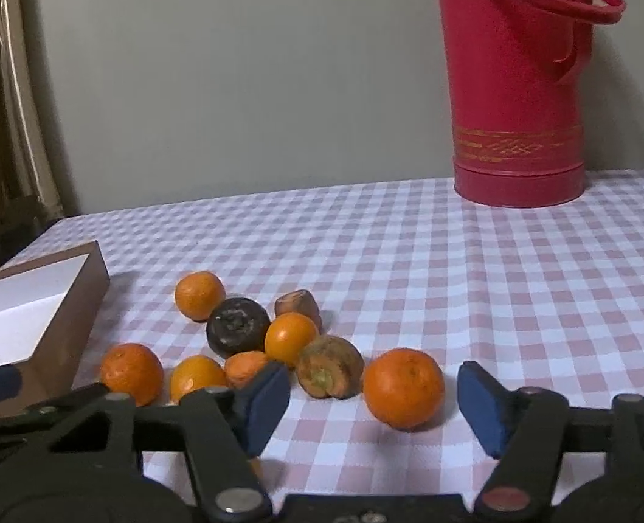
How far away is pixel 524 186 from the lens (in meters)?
0.414

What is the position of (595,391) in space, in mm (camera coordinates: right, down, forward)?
(138, 67, 194)

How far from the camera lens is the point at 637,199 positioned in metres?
0.391

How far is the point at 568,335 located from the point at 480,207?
0.746ft

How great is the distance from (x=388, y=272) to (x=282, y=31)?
1.270 ft

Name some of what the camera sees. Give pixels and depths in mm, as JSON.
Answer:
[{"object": "orange", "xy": [402, 387], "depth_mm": 196}]

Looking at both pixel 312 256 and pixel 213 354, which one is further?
pixel 312 256

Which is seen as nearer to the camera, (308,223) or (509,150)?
(509,150)

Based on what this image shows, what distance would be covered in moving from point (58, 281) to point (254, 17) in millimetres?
416

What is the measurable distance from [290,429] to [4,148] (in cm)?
79.7

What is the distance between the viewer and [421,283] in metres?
0.330

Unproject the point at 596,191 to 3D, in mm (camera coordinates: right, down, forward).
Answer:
(299, -78, 428)

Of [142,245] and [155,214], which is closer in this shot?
[142,245]

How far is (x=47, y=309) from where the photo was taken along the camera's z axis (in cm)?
40.0

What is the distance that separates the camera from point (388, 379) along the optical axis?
0.653ft

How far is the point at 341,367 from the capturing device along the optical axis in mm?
229

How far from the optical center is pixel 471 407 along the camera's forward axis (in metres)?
0.117

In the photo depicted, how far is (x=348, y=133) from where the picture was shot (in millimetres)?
589
